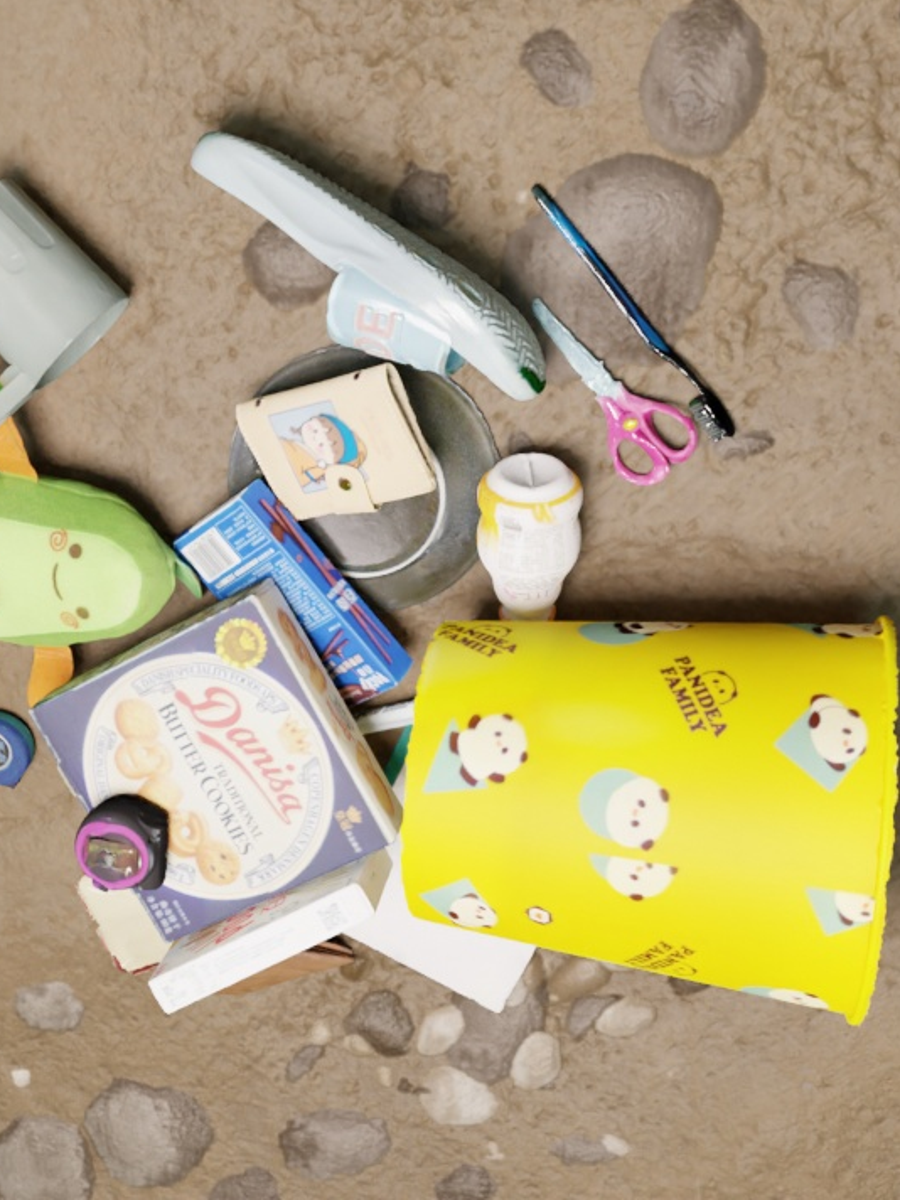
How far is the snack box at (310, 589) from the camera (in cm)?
100.1
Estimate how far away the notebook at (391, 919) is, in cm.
106.5
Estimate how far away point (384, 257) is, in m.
0.857
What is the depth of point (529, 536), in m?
0.917
